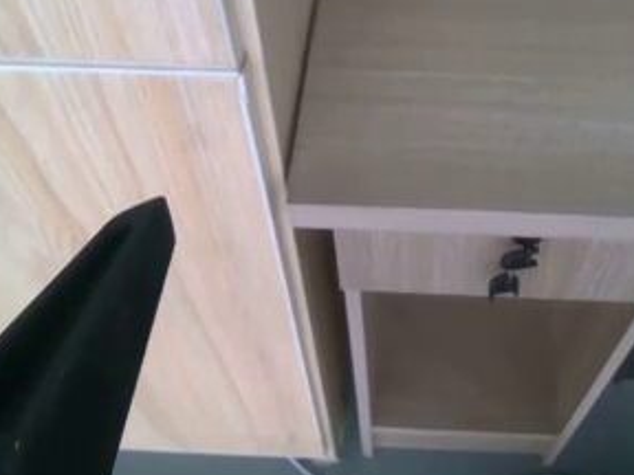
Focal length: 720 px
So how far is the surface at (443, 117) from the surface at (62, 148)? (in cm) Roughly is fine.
It's about 26 centimeters.
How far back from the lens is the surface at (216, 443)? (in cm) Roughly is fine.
Somewhere near 102 centimeters.
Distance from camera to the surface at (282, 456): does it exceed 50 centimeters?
Yes
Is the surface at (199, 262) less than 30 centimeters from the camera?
No
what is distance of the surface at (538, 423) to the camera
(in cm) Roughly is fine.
Approximately 99 centimeters.
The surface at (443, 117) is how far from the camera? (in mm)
Looks like 535 millimeters.
